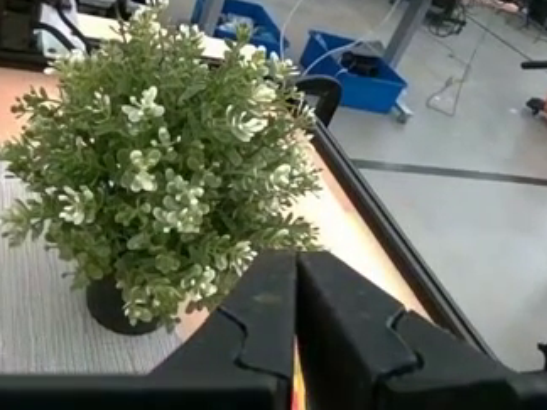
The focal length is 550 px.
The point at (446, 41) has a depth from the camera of 4.66m.
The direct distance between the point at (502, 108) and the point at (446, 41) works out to 1.10m.
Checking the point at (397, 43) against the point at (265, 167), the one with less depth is the point at (265, 167).
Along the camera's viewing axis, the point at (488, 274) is 2.22m out.
